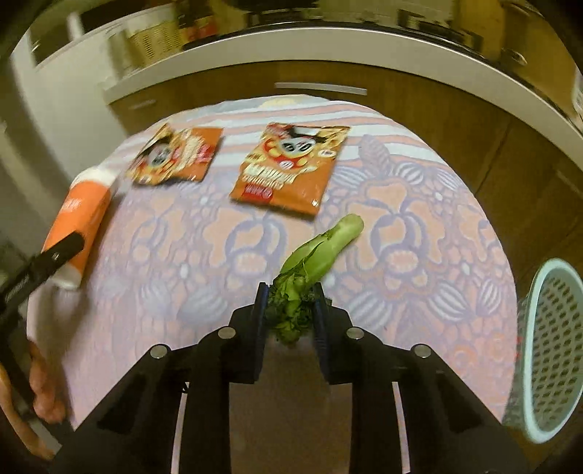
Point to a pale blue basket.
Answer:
(547, 350)

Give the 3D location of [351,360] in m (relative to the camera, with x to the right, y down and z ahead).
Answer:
(0.021, 0.042, 0.066)

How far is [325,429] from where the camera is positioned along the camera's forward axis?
0.285ft

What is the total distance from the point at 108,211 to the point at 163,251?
125mm

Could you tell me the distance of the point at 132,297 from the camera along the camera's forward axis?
0.14 metres

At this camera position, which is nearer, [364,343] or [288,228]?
[364,343]

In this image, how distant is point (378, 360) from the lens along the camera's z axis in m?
0.06

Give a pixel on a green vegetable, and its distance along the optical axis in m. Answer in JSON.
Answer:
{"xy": [317, 255], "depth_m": 0.122}

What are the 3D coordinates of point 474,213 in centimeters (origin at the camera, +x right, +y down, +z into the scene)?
(16.2, -2.1, 14.8)

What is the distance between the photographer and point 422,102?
233 millimetres

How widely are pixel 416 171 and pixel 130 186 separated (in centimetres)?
30.5

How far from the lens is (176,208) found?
7.16 inches

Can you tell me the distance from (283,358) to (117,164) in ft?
1.11

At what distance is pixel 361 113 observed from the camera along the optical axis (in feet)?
0.74

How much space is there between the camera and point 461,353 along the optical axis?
0.308ft

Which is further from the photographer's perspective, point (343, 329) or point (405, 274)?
point (405, 274)

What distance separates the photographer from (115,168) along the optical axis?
0.24 meters

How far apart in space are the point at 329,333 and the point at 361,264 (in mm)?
68

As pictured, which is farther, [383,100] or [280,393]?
[383,100]
